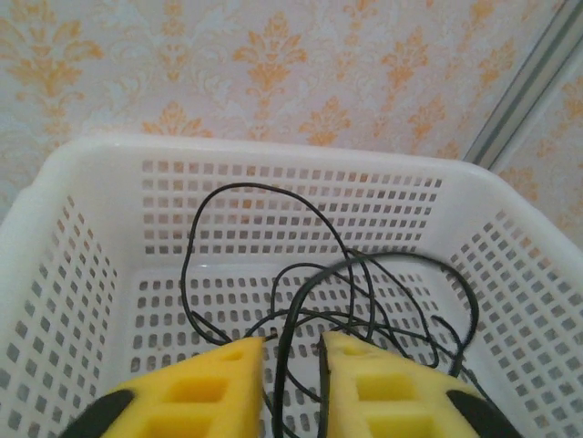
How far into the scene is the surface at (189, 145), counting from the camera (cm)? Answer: 25 cm
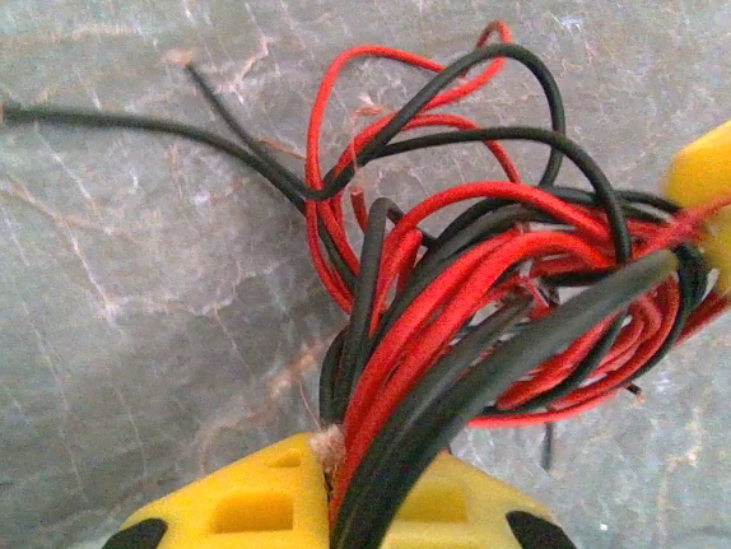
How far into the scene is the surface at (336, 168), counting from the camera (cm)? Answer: 15 cm
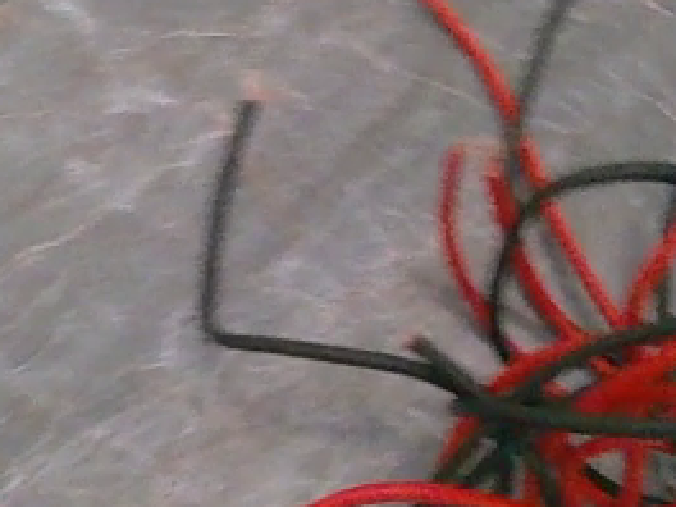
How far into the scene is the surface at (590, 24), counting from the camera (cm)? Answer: 25 cm
